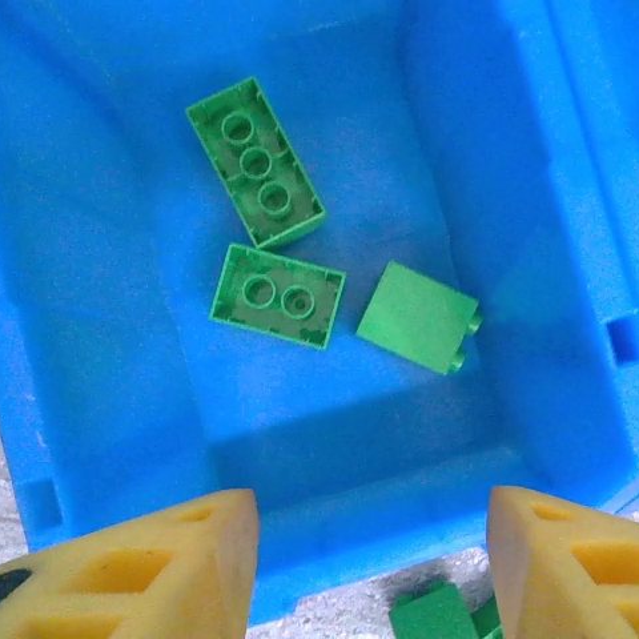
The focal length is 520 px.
Input: After rotating the photo 90 degrees counterclockwise, is the green brick at 240,132 lower or higher than the green lego at 417,318?
Output: Lower
Input: Seen from behind a backlit sign showing this photo, does the green lego at 417,318 appear to the left or right of the green brick at 240,132?
Output: Left
